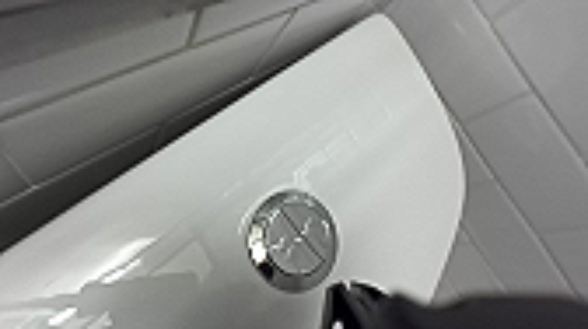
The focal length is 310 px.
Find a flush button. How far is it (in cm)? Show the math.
Position in the image: (288, 239)
Endpoints: (260, 209), (324, 274)
Size in the image = √((324 − 260)² + (274 − 209)²) = 91 px
Actual size ≈ 5.9 cm
Depth = focal length × actual size / size in the image = 310 × 5.9 / 91 = 20.1 cm
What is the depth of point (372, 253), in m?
0.225
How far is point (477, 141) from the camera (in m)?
0.367
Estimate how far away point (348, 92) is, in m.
0.264
